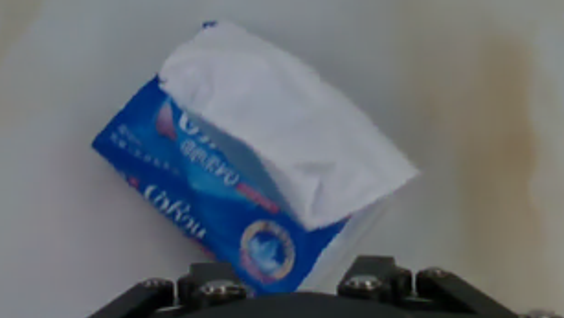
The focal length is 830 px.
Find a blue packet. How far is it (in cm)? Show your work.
Position in the image: (219, 199)
Edge pixels: (112, 121), (323, 264)
Span in pixels = √((323 − 112)² + (264 − 121)²) = 255 px
Real span ≈ 13.3 cm
Depth = focal length × real span ÷ span in pixels = 830 × 13.3 ÷ 255 = 43.3 cm
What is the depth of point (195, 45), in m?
0.443
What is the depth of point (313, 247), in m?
0.411
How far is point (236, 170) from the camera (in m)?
0.413
